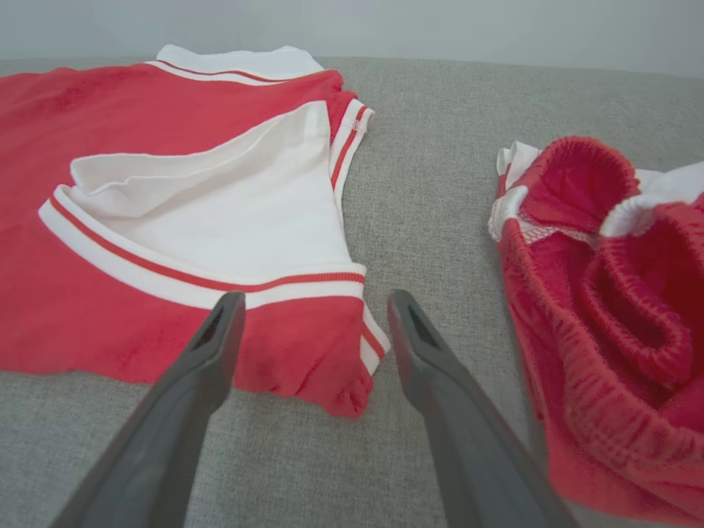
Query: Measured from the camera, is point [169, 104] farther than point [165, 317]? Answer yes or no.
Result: yes
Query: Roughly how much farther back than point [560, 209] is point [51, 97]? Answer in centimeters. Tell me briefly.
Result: Measured from the camera, point [51, 97] sits behind point [560, 209] by 6.5 centimetres.
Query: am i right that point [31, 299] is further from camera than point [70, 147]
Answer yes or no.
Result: no
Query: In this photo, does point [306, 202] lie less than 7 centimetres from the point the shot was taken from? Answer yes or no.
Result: no
